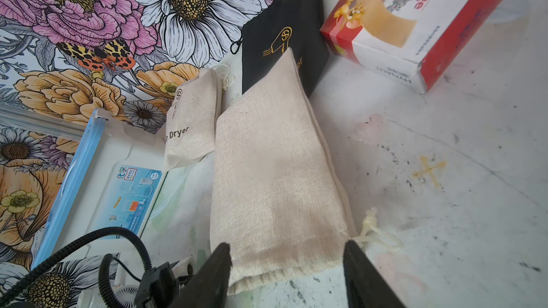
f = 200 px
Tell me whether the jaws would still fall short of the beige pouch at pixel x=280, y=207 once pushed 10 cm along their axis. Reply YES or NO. NO
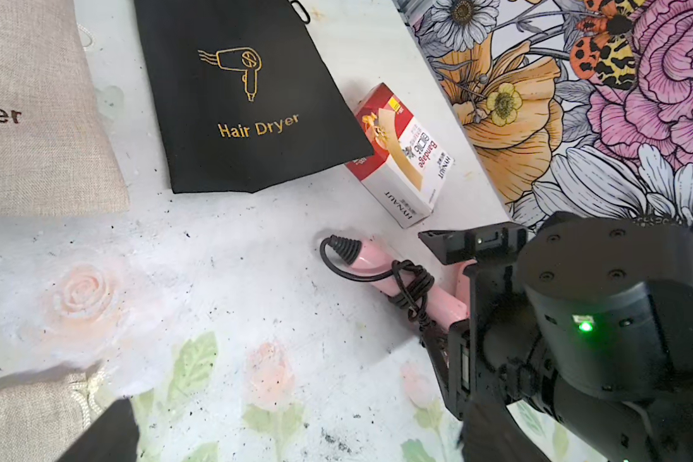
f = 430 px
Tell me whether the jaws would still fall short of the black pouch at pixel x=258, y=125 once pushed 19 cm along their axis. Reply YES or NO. YES
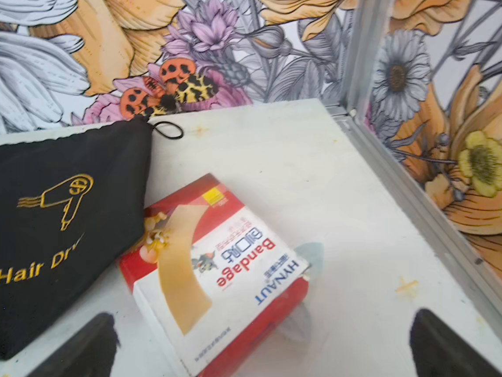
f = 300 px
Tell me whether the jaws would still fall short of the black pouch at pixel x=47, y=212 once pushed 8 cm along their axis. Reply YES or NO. YES
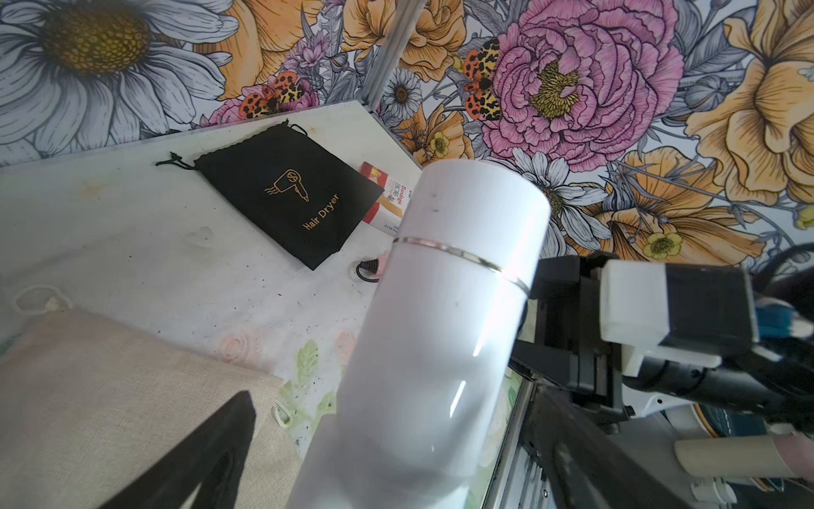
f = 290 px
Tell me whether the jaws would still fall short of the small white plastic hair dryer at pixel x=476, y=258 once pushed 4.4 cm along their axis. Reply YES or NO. NO
